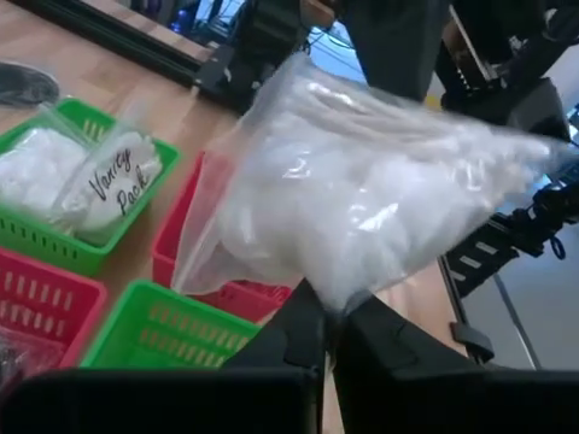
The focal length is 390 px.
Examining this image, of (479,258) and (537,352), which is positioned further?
(537,352)

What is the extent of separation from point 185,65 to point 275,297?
449mm

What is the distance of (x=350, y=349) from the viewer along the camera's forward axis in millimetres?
78

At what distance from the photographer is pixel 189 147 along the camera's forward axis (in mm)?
489

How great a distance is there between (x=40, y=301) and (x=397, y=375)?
0.254 m

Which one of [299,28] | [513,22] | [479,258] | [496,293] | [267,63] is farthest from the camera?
[496,293]

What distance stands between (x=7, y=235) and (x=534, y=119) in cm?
32.6

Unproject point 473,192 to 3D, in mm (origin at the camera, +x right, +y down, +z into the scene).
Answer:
(46, -6, 97)

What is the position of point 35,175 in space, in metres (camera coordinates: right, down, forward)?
(-0.177, -0.029, 0.273)

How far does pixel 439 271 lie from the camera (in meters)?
0.547

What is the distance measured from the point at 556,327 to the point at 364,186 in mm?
2721

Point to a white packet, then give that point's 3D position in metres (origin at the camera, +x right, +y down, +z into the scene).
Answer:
(351, 199), at (0.015, -0.004, 0.093)

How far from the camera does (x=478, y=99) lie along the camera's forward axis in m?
0.194

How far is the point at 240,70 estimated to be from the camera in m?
0.582

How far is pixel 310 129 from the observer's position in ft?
0.350

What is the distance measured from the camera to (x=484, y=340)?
46.0 cm

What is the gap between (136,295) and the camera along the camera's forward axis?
25.3 cm

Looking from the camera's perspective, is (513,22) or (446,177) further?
(513,22)
